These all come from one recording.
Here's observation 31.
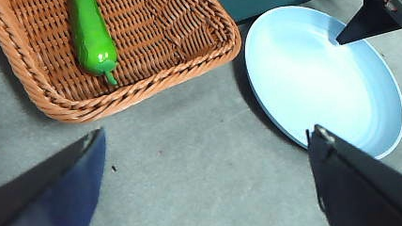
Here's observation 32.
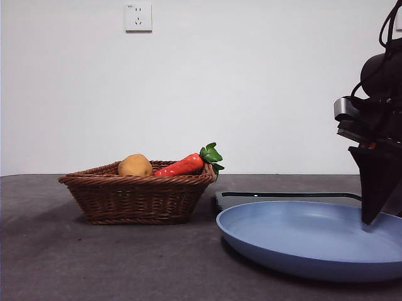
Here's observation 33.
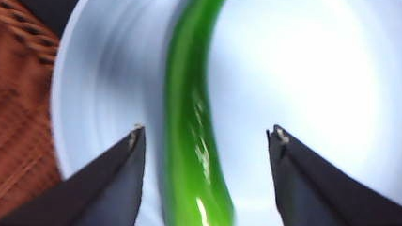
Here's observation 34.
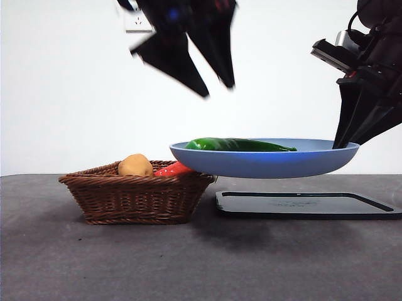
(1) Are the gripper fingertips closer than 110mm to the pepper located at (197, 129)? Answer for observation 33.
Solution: Yes
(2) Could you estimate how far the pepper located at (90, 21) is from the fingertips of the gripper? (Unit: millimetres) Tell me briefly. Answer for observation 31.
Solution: Approximately 264mm.
